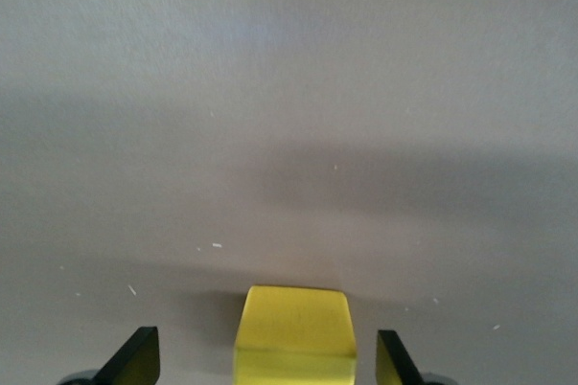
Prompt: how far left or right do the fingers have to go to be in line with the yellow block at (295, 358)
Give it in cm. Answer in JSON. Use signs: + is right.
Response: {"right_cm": 1.1}

